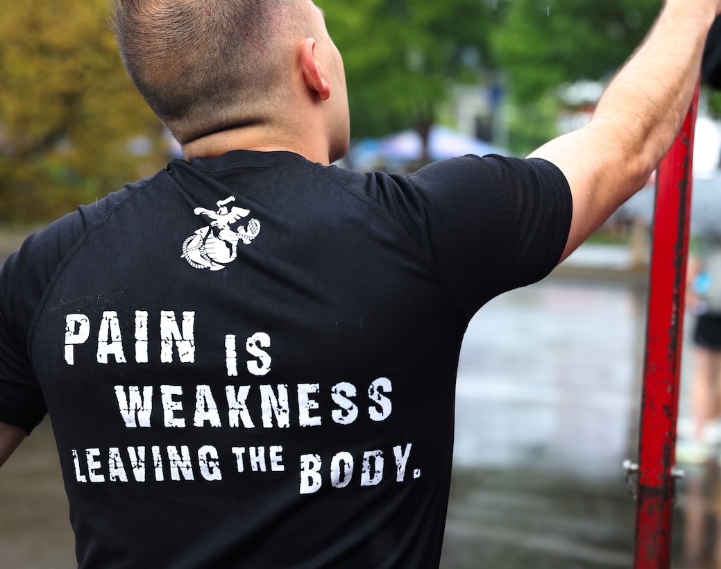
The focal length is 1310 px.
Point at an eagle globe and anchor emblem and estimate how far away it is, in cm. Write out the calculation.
Position in the image: (219, 236)
Edges: (189, 264), (248, 209)
Span in the image = sqrt((248 - 189)^2 + (264 - 209)^2) = 81 px
Actual span: about 7.7 cm
Depth = focal length * actual span / span in the image = 1310 * 7.7 / 81 = 124.5 cm
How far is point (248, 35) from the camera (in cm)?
127.2
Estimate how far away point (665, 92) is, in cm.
135.3
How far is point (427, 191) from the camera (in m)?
1.244
